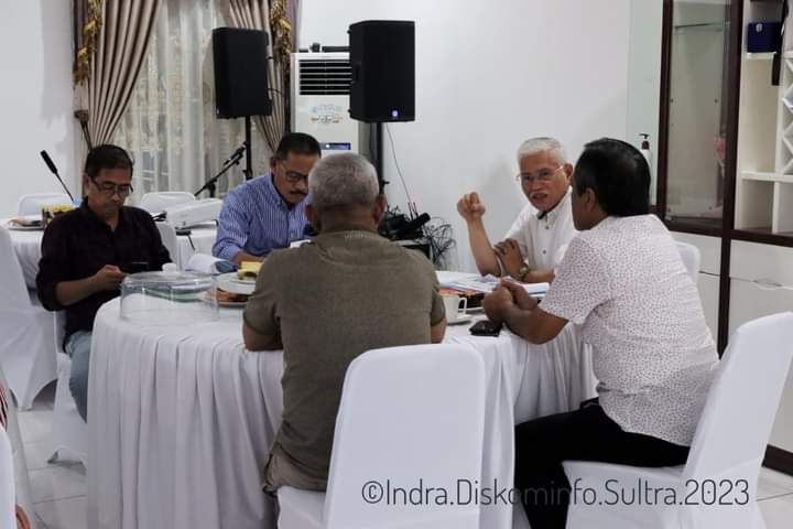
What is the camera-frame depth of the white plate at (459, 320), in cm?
290.8
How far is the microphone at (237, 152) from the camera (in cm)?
697.3
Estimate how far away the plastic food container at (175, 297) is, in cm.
298.8
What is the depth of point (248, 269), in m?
3.12
